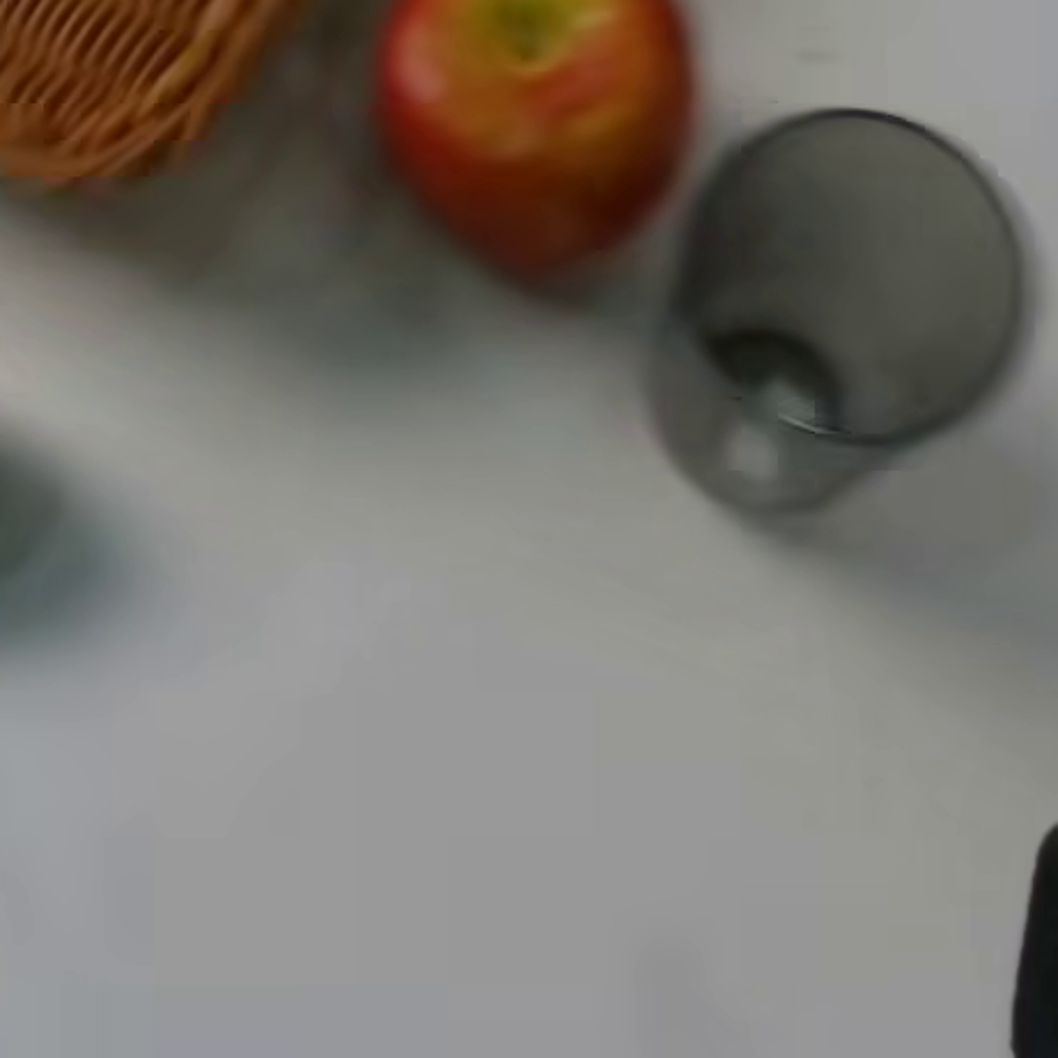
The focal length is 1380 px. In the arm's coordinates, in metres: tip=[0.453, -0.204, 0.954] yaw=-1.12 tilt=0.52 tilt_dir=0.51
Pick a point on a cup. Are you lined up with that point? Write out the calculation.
Cup: at (838, 301)
Going straight down, the gripper lands at: (494, 756)
Offset right in the image ~ 0.089 m
Offset up in the image ~ 0.113 m
Image right, in the arm's axes = (cos(yaw), sin(yaw)) = (cos(-1.12), sin(-1.12)) = (0.436, -0.900)
Image up, in the arm's axes = (-sin(yaw), cos(yaw)) = (0.900, 0.436)
Move = offset right * image right + offset up * image up = 0.089 * (0.436, -0.900) + 0.113 * (0.900, 0.436) = (0.141, -0.031) m
Target = tip + move = (0.453, -0.204) + (0.141, -0.031) = (0.594, -0.235) m
Length of the move = sqrt(0.141**2 + (-0.031)**2) = 0.144 m
Lined up (within 0.02 m)? 0.144 >= 0.02, so no
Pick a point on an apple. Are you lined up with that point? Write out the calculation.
Apple: at (533, 95)
Going straight down, the gripper lands at: (494, 756)
Offset right in the image ~ 0.011 m
Offset up in the image ~ 0.150 m
Image right, in the arm's axes = (cos(yaw), sin(yaw)) = (cos(-1.12), sin(-1.12)) = (0.436, -0.900)
Image up, in the arm's axes = (-sin(yaw), cos(yaw)) = (0.900, 0.436)
Move = offset right * image right + offset up * image up = 0.011 * (0.436, -0.900) + 0.150 * (0.900, 0.436) = (0.140, 0.056) m
Target = tip + move = (0.453, -0.204) + (0.140, 0.056) = (0.593, -0.148) m
Length of the move = sqrt(0.140**2 + 0.056**2) = 0.151 m
Lined up (within 0.02 m)? 0.151 >= 0.02, so no
